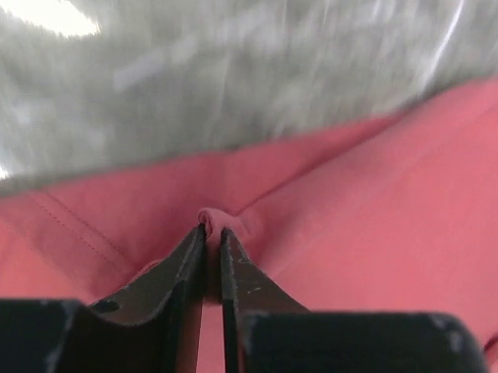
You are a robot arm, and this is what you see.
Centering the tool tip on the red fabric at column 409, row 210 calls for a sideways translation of 12.4 cm to the right.
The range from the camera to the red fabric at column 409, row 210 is 25.0 cm.
